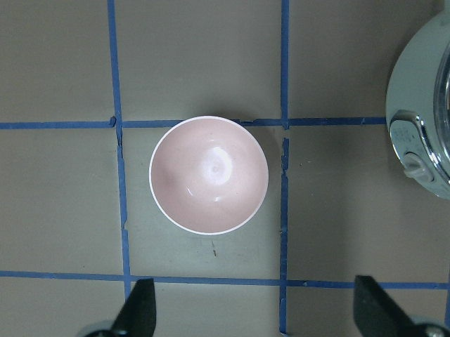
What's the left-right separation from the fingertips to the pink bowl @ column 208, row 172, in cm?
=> It's 3.9 cm left.
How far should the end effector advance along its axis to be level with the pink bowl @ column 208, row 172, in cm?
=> Approx. 31.0 cm.
